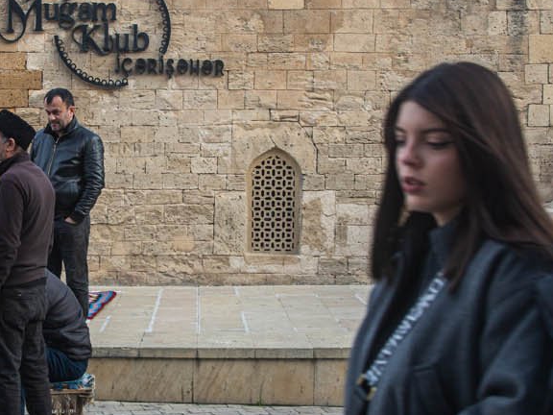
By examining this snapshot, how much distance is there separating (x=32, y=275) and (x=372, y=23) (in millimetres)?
7681

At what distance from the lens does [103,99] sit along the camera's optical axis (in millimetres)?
13057

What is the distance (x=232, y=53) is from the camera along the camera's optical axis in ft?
43.0

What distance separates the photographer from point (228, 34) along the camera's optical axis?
516 inches

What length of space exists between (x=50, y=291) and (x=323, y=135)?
6.82 m

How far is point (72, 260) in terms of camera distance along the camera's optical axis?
853 cm

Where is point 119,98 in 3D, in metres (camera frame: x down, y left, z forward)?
(-1.20, 1.72, 13.06)

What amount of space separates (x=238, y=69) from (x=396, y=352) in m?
11.0

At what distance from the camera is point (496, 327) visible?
219 cm

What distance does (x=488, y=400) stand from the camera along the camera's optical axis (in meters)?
2.13

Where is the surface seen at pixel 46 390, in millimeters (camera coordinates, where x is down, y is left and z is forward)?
(993, 1247, 6428)

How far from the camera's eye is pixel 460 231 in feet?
7.72

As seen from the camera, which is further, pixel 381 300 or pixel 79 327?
pixel 79 327

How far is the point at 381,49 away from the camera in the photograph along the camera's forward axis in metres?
13.2

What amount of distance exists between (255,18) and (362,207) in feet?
7.76

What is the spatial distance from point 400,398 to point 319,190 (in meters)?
10.9

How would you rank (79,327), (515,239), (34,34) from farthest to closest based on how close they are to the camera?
(34,34) > (79,327) > (515,239)

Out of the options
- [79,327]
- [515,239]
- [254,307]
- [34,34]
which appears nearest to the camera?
[515,239]

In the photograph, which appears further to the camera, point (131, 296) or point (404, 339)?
point (131, 296)

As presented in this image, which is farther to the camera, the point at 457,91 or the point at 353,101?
the point at 353,101

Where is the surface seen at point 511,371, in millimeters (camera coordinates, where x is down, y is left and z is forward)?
(285, -407, 2122)

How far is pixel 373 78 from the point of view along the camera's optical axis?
519 inches

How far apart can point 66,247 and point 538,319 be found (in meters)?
6.62
